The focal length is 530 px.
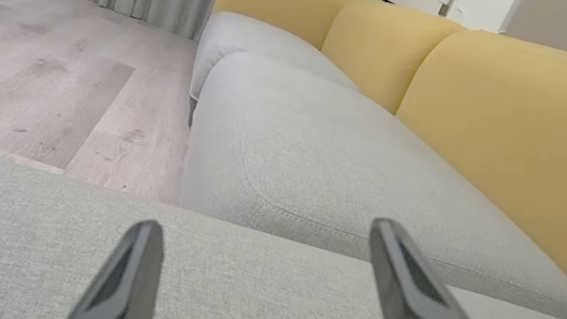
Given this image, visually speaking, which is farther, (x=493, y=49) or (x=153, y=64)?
(x=153, y=64)

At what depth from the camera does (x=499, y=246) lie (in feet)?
2.509

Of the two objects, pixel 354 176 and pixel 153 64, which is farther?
pixel 153 64

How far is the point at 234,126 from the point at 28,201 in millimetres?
558

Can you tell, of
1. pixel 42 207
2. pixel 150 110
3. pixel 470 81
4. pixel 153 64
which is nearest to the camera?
pixel 42 207

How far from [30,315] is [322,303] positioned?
192mm

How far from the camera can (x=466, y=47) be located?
60.38 inches

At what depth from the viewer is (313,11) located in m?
2.827

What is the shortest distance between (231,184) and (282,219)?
0.103 metres

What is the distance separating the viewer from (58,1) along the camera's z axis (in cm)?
305.8

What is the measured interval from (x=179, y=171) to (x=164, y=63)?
1.300 m

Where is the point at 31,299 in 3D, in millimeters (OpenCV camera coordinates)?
(-127, 70, 254)

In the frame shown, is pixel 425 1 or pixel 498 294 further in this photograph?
pixel 425 1

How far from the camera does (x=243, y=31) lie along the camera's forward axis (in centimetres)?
212.1

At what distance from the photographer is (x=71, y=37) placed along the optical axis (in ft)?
7.787

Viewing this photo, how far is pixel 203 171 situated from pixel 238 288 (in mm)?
522

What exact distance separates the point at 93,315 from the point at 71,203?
1.044 ft

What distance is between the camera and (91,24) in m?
2.824

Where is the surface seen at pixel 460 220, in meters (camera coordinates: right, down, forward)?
(0.260, 0.091, 0.783)

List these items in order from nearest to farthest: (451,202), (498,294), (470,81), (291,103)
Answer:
(498,294), (451,202), (291,103), (470,81)

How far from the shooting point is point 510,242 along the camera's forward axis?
2.637ft

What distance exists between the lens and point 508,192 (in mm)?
1087

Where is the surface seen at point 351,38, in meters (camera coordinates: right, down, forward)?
(0.306, -0.548, 2.438)
